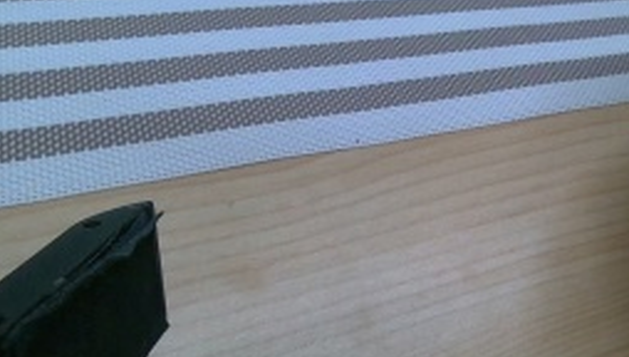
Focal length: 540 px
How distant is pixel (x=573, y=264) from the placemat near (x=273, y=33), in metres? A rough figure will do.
0.13 metres
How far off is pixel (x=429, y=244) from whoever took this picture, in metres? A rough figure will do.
0.16 metres
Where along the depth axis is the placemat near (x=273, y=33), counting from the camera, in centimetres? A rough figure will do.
20 centimetres
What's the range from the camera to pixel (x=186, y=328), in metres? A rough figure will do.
0.14 metres
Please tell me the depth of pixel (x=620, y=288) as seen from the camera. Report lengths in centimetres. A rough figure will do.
16 centimetres
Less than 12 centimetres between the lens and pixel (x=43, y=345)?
yes
